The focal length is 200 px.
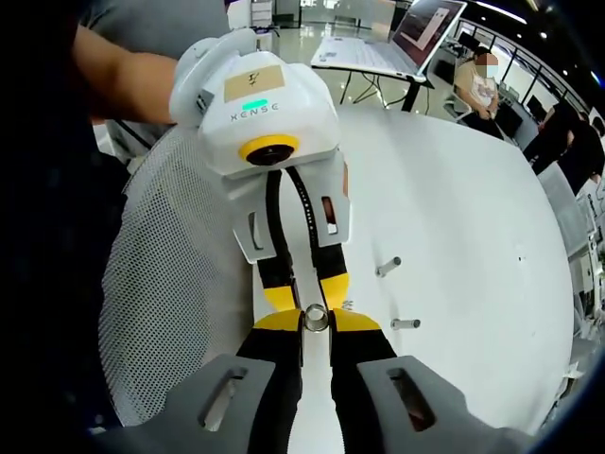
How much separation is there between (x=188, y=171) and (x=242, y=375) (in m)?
0.23

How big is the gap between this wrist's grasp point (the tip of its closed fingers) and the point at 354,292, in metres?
0.15

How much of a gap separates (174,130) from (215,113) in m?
0.18

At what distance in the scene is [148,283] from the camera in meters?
0.14

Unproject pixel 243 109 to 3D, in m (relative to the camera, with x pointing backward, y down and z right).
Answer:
(-0.060, -0.041, -0.024)

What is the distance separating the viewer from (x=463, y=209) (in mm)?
335

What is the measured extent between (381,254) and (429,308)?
0.12 m

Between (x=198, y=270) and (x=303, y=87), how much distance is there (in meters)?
0.23

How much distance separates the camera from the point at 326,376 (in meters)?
0.20

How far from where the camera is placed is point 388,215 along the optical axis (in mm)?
318

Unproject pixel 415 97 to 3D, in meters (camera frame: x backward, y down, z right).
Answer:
(-0.537, -0.451, 0.375)

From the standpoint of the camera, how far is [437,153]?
0.41 meters

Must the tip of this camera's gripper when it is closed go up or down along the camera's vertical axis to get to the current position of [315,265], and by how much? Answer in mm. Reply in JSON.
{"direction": "up", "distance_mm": 33}

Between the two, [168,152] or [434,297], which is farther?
[434,297]

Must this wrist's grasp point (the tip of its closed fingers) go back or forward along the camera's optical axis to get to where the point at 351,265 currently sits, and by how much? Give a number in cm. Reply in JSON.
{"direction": "forward", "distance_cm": 15.1}

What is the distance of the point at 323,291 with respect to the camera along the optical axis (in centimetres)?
13.9

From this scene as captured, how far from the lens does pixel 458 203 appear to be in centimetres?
34.0

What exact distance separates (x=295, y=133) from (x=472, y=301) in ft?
1.24

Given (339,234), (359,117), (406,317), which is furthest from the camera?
(359,117)

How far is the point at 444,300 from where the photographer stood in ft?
0.82

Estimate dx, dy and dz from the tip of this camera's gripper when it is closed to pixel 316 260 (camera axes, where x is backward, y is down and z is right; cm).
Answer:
(-1.3, -3.6, 0.0)

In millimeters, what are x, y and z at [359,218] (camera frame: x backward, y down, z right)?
(-313, -8, 79)

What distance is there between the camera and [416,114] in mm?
498

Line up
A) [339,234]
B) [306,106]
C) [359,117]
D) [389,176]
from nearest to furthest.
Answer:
[306,106] < [339,234] < [389,176] < [359,117]

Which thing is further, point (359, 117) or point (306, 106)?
point (359, 117)

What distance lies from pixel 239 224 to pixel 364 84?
41.39 inches

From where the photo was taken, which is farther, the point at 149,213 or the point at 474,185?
the point at 474,185
